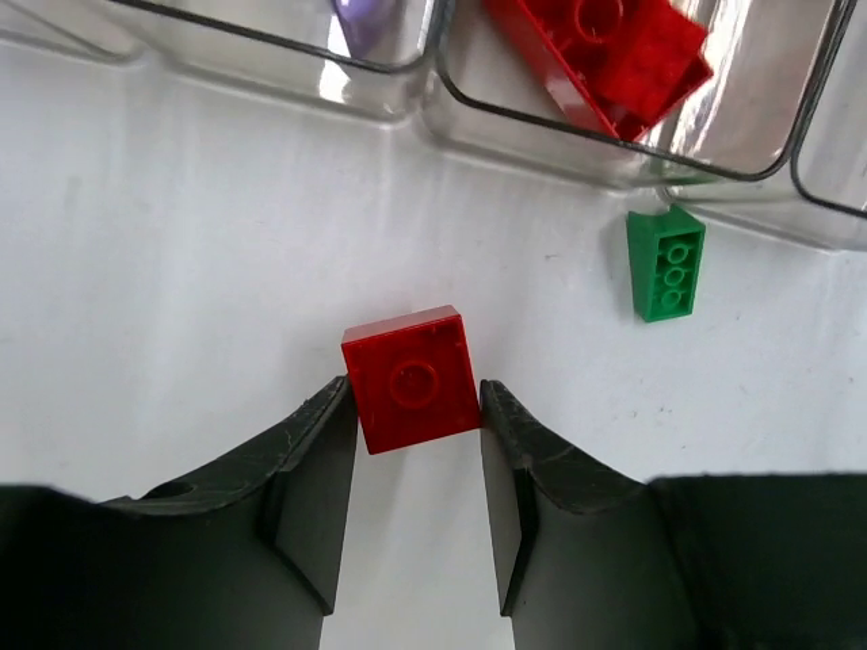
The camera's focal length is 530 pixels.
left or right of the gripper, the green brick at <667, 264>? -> right
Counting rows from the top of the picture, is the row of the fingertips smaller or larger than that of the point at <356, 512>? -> smaller
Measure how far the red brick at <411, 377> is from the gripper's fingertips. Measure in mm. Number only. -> 13
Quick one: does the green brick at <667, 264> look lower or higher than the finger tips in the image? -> higher
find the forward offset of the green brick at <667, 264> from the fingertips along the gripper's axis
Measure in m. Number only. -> 0.04
